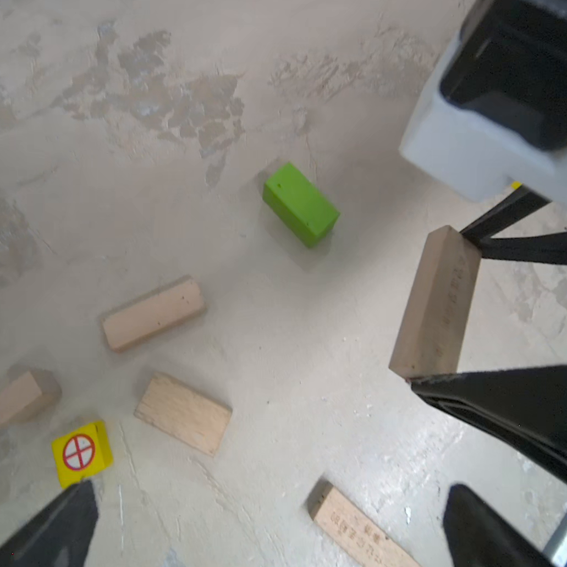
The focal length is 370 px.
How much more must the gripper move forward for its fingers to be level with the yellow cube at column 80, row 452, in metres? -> 0.106
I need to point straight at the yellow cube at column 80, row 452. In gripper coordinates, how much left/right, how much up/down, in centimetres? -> left: 12.4 and down: 13.2
